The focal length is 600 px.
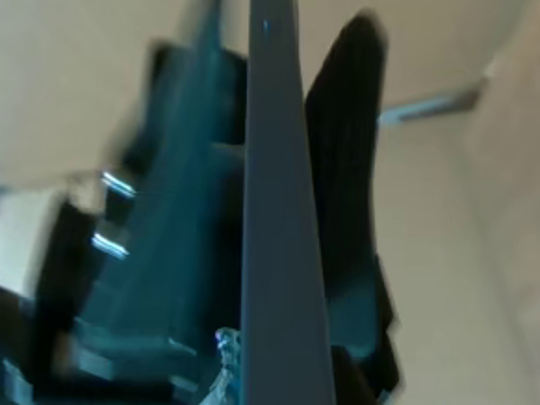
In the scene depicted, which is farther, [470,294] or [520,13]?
[470,294]

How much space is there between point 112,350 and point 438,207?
2.888ft

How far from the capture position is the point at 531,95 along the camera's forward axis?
623mm

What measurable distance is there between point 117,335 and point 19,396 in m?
0.039

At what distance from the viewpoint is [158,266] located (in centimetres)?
12.6

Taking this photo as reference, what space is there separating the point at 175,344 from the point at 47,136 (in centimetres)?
73.5

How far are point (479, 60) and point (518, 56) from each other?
13.1 centimetres

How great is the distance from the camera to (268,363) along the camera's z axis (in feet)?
0.235

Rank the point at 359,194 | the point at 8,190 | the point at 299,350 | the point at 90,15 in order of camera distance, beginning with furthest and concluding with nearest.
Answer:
1. the point at 8,190
2. the point at 90,15
3. the point at 359,194
4. the point at 299,350

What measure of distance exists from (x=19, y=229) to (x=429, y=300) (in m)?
0.677

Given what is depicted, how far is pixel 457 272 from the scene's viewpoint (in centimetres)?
92.1

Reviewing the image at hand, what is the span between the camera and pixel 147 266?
126 mm

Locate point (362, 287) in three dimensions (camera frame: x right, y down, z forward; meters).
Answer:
(0.021, 0.019, 0.137)

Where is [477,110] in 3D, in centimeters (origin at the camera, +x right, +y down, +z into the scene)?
(28.5, -12.6, 80.2)

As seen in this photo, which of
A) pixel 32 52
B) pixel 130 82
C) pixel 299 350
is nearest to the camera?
pixel 299 350

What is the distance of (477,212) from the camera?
91.2 centimetres

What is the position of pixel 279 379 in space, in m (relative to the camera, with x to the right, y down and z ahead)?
(0.001, 0.020, 0.070)

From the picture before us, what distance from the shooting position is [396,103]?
86.9cm

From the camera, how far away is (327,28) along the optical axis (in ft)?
2.035

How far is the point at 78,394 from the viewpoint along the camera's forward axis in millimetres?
149

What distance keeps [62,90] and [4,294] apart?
1.574 feet

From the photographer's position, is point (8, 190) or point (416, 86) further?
point (8, 190)

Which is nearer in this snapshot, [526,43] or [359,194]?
[359,194]
